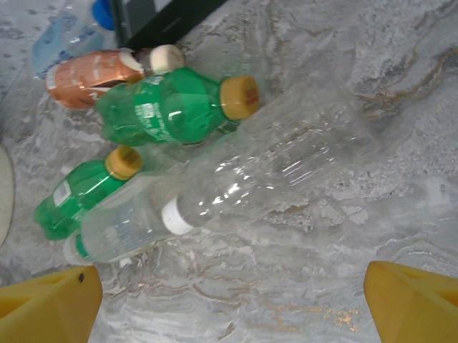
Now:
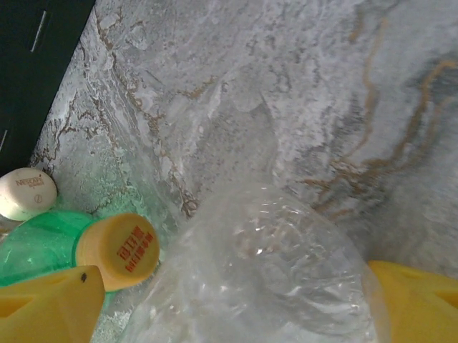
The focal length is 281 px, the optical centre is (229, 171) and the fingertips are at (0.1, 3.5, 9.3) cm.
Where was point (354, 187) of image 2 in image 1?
[384, 104]
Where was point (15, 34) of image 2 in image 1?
out of view
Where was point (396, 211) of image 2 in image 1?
[401, 120]
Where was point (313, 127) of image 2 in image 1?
[376, 68]
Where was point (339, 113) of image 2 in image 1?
[393, 64]
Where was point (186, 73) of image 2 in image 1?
[315, 21]
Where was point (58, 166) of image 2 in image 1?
[192, 55]
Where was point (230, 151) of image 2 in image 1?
[321, 71]
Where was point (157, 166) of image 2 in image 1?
[269, 70]
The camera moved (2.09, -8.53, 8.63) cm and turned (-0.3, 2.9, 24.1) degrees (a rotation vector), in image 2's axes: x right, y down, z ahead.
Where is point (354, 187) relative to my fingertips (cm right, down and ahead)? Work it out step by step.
In image 1: (384, 104)
Lens distortion: small
Corrected for the turn = (384, 104) rotated by (0.3, -2.9, -24.1) degrees = (327, 51)
Parallax in y = 51 - 187 = -136 px
Pixels from centre = 51 - 171 = -120 px
Depth = (focal length × move down - pixels from centre × move ahead) / parallax = (281 × (-8.53) - (-120) × 8.63) / (-136) = (-2396.93 - (-1035.6)) / (-136) = -1361.33 / (-136) = 10.0 cm
Right of the camera = (x - centre x) × depth / focal length = (354 - 229) × 10.0 / 281 = 4.4 cm
Down from the camera = (y - centre y) × depth / focal length = (187 - 171) × 10.0 / 281 = 0.6 cm
Offset = (right, down, depth) - fingertips = (4.4, 0.6, 10.0) - (0.1, 3.5, 9.3) = (4.3, -2.9, 0.7) cm
Between the fingers? no
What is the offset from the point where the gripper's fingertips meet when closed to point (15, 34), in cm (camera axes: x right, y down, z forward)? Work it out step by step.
In image 1: out of view, so can't triangulate
Estimated depth ≈ 12.7 cm
Right of the camera ≈ -9.8 cm
Down from the camera ≈ -6.3 cm
Offset = (right, down, depth) - fingertips = (-9.8, -6.3, 12.7) - (0.1, 3.5, 9.3) = (-9.9, -9.8, 3.4) cm
Between the fingers? no
